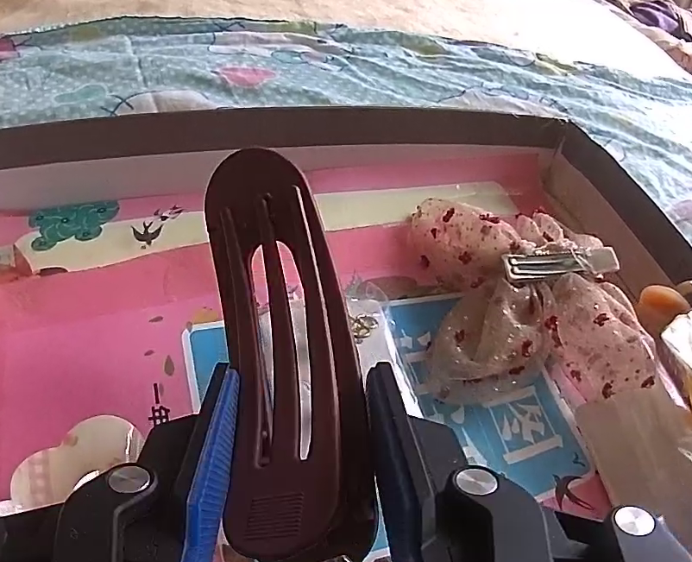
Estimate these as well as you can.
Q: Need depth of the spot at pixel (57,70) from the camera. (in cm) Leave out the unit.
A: 25.9
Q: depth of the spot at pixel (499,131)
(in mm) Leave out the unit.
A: 242
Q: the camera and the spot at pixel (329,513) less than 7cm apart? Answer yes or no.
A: No
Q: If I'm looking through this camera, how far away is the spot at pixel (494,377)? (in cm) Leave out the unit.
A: 16.4
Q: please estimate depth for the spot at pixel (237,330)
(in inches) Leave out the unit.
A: 5.0
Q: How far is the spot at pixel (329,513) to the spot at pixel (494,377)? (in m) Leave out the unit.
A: 0.085
